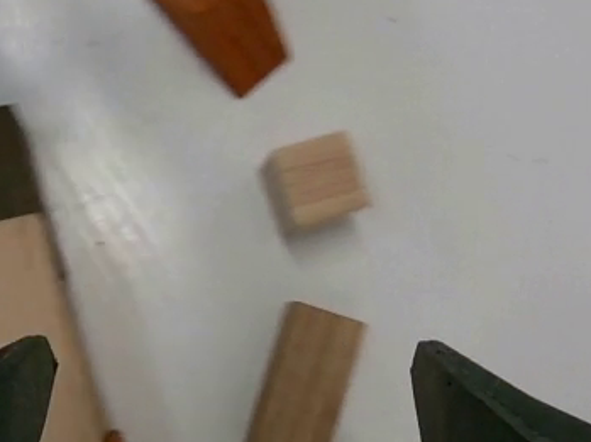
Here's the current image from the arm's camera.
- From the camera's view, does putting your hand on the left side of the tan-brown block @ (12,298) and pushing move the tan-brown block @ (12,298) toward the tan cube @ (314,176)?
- Yes.
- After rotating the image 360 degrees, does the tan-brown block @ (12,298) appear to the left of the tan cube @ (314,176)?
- Yes.
